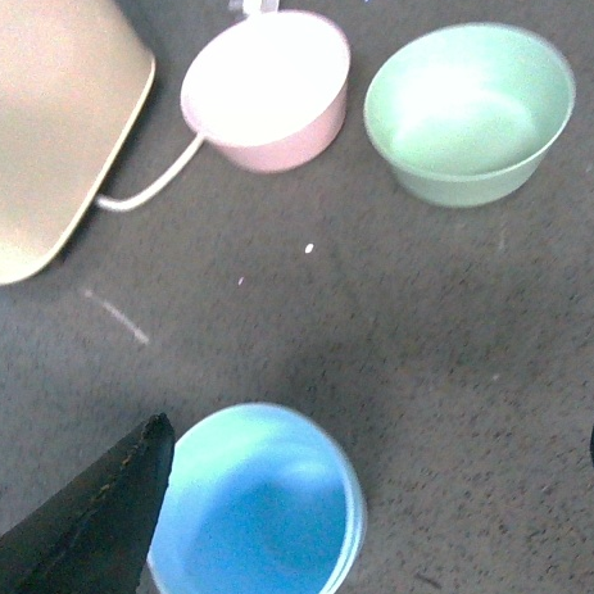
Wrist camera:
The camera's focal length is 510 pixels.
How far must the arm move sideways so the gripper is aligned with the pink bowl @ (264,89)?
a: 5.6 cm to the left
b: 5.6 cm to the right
a
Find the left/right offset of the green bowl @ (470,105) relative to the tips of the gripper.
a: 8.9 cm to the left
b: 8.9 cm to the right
b
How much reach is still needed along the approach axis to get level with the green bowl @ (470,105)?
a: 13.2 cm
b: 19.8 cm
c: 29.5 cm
c
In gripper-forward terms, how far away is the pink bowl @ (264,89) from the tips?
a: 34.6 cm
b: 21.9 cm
a
